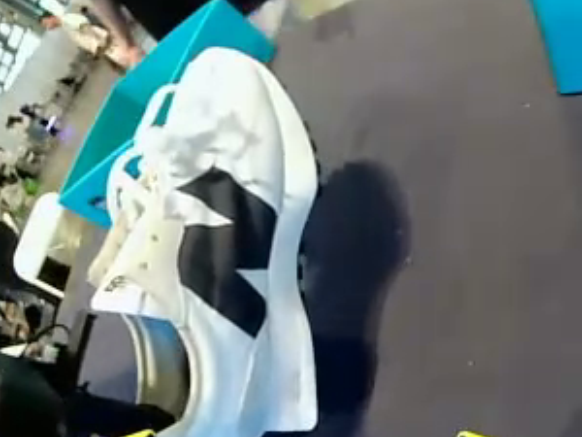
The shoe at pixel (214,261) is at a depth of 22.0 cm.
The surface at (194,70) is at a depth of 27.5 cm.
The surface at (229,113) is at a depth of 25.4 cm.
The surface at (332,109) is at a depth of 47.9 cm.
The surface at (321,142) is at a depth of 46.1 cm.
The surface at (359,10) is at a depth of 56.6 cm.
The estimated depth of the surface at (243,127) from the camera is 25.2 cm.
